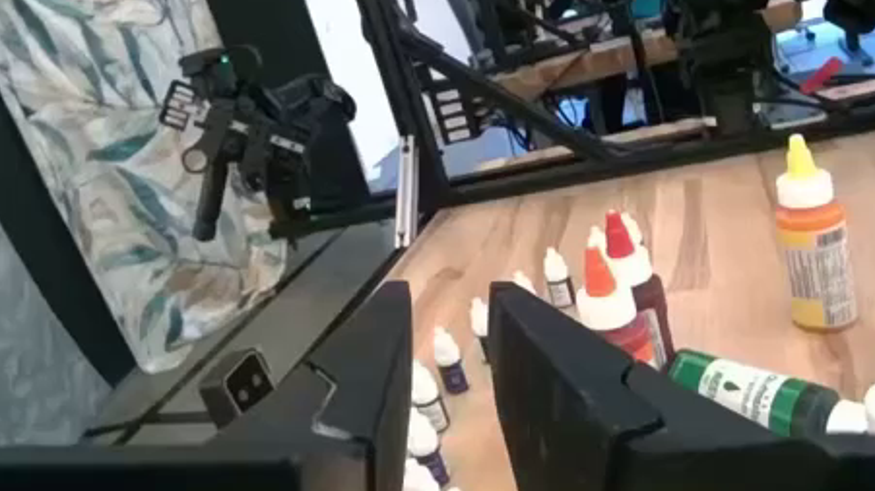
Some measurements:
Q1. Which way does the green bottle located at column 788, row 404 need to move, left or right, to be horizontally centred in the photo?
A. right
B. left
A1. B.

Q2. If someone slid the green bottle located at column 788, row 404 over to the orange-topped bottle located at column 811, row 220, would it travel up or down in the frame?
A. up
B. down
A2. A.

